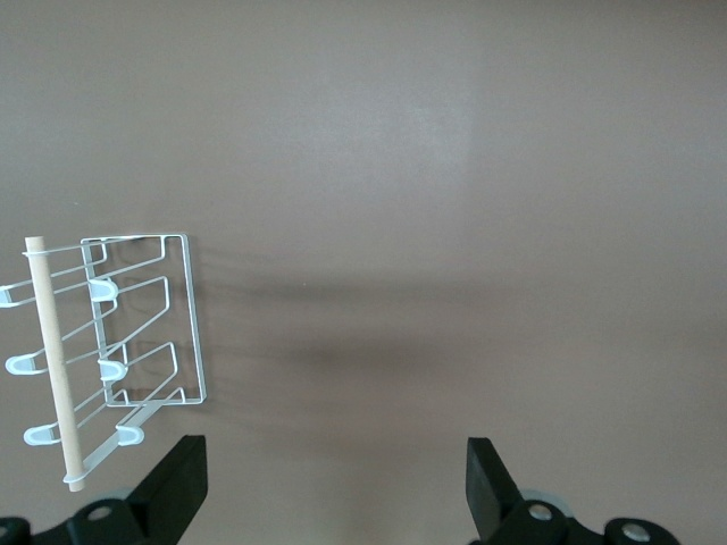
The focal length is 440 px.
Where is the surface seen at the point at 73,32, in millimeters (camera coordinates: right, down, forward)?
(-346, -289, 515)

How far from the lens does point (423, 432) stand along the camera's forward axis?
0.601 m

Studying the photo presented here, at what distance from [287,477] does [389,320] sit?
0.886ft

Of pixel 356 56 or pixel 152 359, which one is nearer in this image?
pixel 356 56

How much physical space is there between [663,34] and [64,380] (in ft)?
2.418

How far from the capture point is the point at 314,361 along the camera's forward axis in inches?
23.03

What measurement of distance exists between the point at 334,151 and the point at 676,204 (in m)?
0.425

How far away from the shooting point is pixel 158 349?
0.584 m

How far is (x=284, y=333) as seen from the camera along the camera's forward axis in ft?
1.898

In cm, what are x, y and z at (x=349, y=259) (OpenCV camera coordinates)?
(-2.3, -2.3, 55.8)

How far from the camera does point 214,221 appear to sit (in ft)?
1.814

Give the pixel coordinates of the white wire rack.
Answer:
(136, 341)

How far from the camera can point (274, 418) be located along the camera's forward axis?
0.602m

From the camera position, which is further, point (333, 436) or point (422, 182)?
point (333, 436)

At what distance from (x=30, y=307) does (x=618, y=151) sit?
77.7 centimetres

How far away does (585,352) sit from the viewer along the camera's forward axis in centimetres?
57.5

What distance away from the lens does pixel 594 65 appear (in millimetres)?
509
